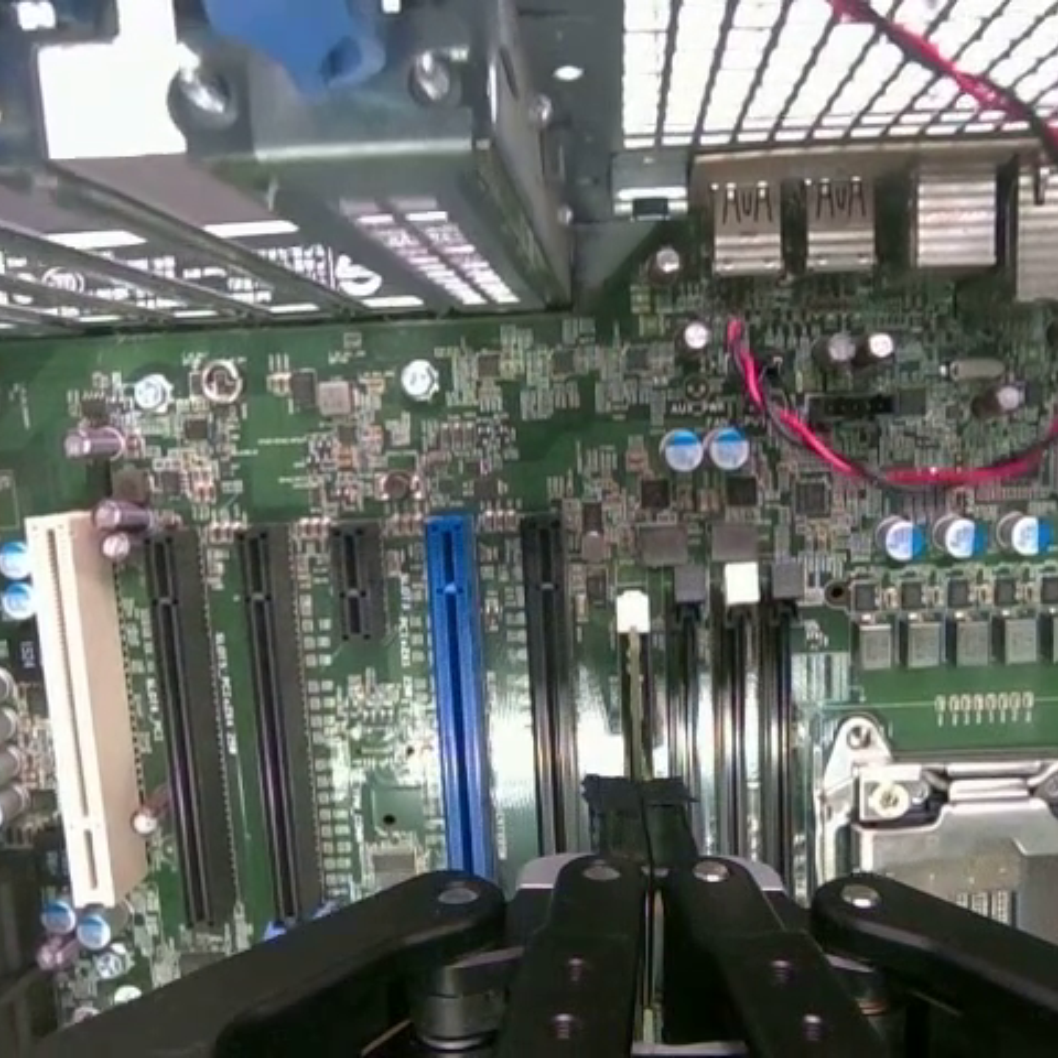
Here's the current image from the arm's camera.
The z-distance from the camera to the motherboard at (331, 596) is 19.2 centimetres.
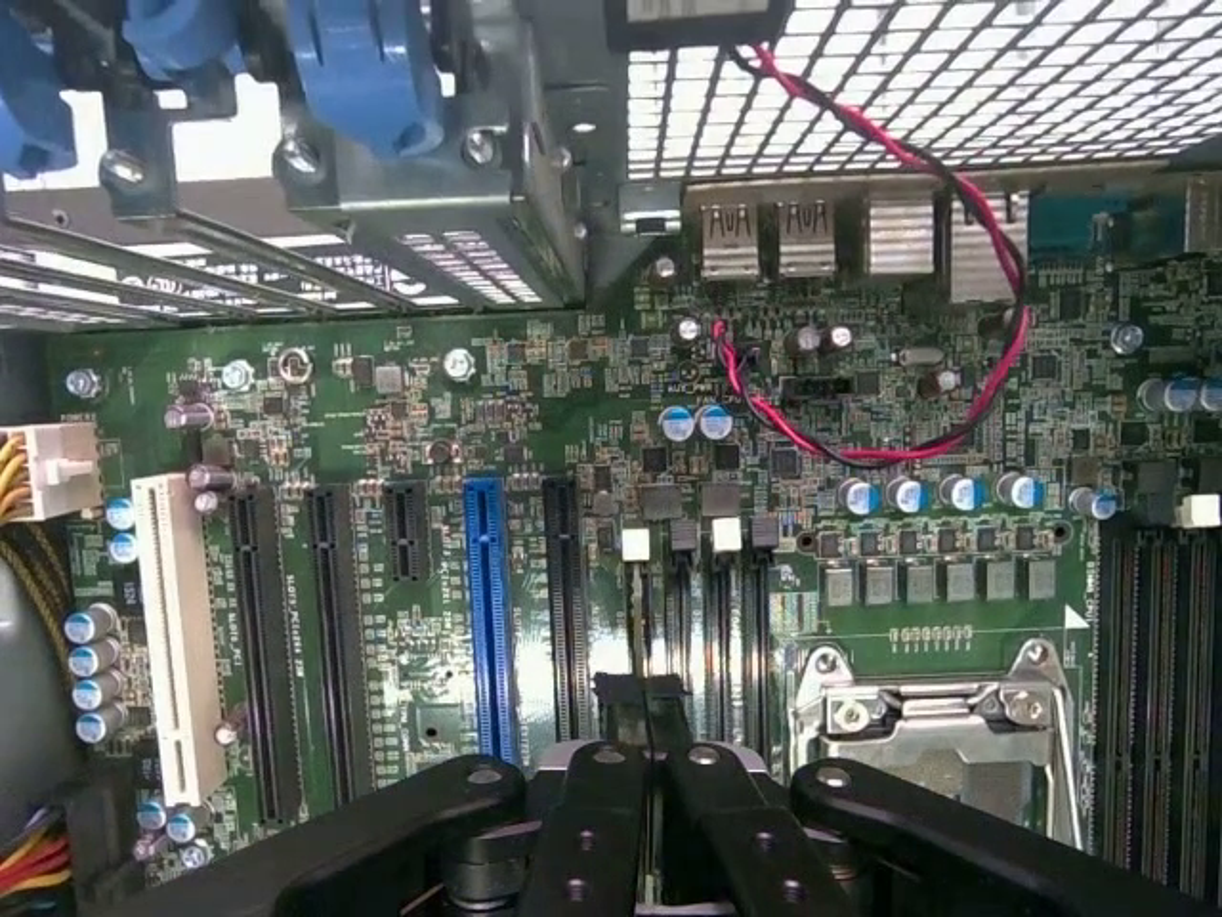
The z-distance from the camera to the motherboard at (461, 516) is 19.9 centimetres.
